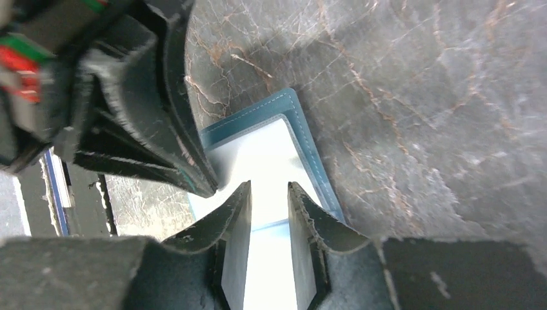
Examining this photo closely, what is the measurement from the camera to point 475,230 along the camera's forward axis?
5.48 inches

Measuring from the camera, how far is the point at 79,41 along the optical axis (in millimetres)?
73

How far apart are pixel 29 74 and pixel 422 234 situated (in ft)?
0.568

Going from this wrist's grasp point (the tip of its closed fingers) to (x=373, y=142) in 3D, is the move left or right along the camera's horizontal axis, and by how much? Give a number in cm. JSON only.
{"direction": "right", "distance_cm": 5.8}

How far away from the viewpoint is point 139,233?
9.05 inches

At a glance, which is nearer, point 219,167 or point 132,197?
point 219,167

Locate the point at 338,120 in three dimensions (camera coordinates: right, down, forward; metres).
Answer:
(0.039, -0.020, 0.161)

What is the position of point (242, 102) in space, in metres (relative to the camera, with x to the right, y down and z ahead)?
(-0.020, -0.035, 0.184)

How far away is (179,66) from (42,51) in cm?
5.7

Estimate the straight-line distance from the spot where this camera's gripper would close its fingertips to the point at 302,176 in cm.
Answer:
2.6

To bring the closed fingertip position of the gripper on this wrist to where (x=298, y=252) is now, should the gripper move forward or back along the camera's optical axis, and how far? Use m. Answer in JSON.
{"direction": "back", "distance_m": 0.054}

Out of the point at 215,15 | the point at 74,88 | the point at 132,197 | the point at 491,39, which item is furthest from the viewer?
the point at 132,197

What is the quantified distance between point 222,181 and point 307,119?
0.070 meters

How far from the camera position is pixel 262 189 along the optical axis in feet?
0.581

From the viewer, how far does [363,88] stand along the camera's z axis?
0.154 meters

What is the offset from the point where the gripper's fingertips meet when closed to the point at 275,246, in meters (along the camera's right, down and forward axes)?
(0.003, 0.041, 0.028)

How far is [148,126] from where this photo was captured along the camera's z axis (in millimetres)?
111

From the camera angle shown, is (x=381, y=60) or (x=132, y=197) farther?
(x=132, y=197)

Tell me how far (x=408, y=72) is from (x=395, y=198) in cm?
6.8

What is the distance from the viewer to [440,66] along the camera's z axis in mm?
139

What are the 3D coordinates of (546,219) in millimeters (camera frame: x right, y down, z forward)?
(127, 29, 128)

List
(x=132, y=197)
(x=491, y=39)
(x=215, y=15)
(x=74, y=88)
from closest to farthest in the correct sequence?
(x=74, y=88) < (x=491, y=39) < (x=215, y=15) < (x=132, y=197)

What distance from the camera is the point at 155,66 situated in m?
0.098

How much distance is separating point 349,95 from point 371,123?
2.0 centimetres

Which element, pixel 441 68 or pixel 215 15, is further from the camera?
pixel 215 15

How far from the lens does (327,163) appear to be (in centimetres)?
16.5

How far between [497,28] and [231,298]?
0.531 ft
